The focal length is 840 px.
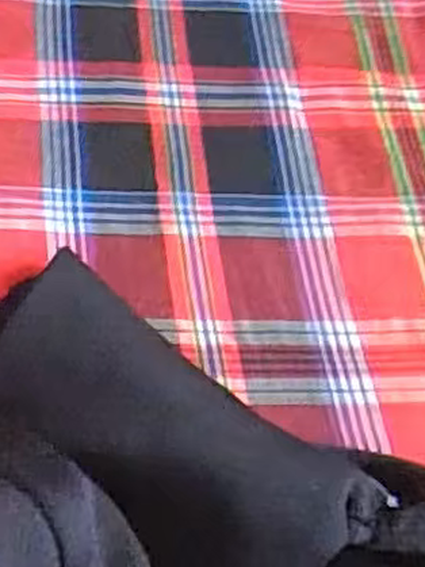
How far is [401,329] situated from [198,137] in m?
0.161

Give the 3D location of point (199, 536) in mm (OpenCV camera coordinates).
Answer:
(-7, 108, 389)

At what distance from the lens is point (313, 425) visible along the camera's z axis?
471 mm

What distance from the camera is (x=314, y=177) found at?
0.520m

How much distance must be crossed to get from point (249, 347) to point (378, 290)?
0.083 meters

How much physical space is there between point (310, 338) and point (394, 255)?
0.073 m

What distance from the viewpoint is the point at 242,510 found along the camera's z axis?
0.391 m

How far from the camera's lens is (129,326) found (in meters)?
0.438

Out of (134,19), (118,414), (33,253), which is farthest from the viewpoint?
(134,19)

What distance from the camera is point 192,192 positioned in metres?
0.503

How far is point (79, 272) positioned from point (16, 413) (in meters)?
0.087

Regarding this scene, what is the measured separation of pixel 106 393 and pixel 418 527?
0.499 feet

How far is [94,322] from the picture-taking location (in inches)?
17.10

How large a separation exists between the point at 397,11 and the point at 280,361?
0.841 feet

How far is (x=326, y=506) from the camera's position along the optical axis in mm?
393

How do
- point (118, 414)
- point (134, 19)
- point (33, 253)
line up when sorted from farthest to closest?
1. point (134, 19)
2. point (33, 253)
3. point (118, 414)

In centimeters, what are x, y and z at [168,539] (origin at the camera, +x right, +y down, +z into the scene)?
(-2.1, 11.0, 38.9)

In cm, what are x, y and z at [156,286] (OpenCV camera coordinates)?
(-3.2, 0.1, 48.2)

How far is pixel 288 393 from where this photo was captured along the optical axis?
477mm

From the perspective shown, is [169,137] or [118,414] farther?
[169,137]

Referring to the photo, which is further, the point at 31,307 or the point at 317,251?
the point at 317,251

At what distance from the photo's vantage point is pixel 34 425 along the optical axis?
396 millimetres
